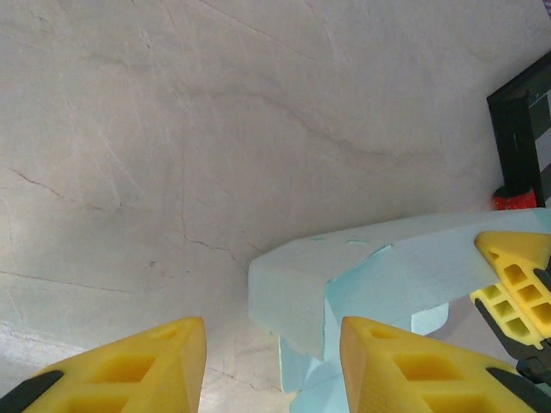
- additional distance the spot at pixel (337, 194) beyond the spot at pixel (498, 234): 3.6 inches
